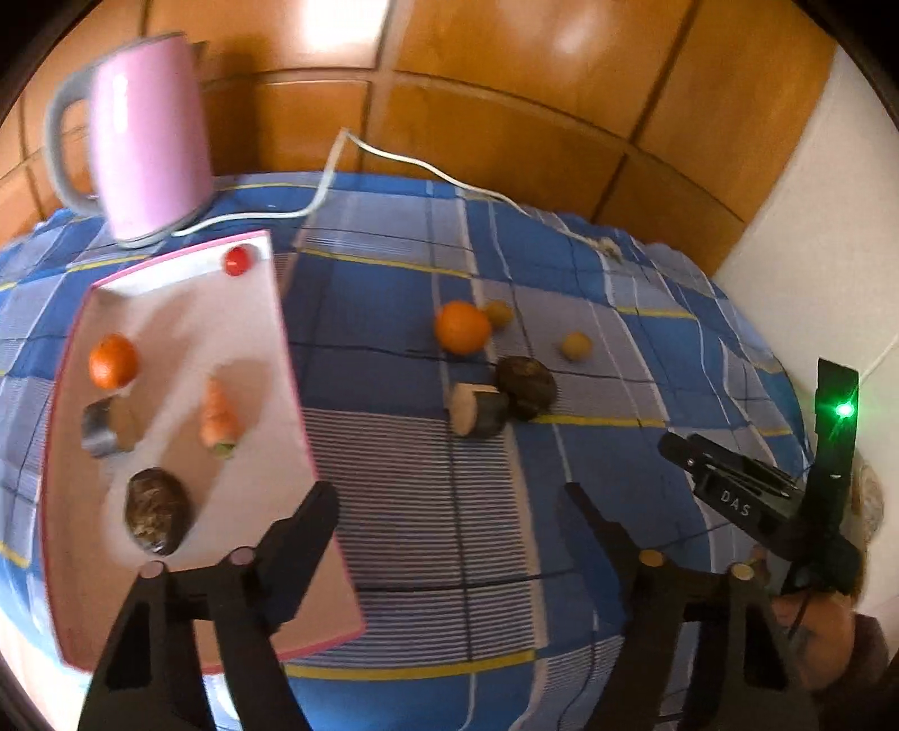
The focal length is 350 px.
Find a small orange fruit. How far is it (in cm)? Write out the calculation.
Location: (460, 326)
Endpoints: (436, 316), (486, 340)
Span in the image = √((486 − 436)² + (340 − 316)²) = 55 px
Physical span ≈ 3.9 cm
Depth = focal length × physical span / span in the image = 350 × 3.9 / 55 = 24.8 cm
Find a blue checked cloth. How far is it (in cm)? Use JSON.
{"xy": [485, 633], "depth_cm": 14.7}
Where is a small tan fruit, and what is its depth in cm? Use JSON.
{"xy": [576, 346], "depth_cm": 27.7}
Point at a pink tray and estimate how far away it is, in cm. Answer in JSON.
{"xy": [195, 321], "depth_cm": 20.9}
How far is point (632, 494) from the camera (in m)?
0.22
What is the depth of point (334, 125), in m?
0.35
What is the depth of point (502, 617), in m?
0.15
